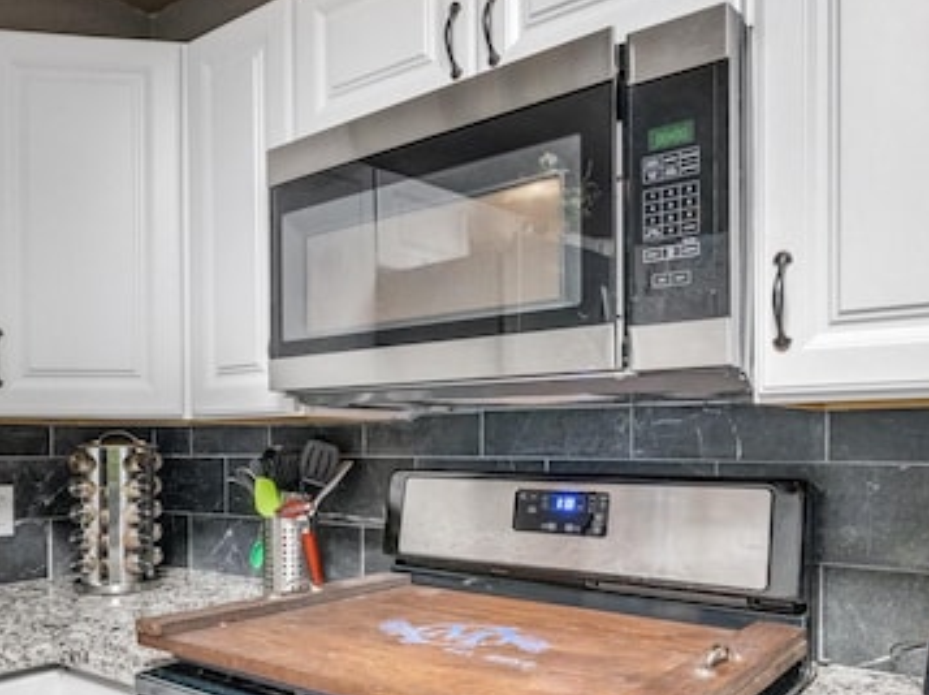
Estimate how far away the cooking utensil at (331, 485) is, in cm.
178.5
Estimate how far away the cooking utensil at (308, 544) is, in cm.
171.3
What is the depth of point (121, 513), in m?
1.932
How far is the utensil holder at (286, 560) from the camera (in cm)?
170.8
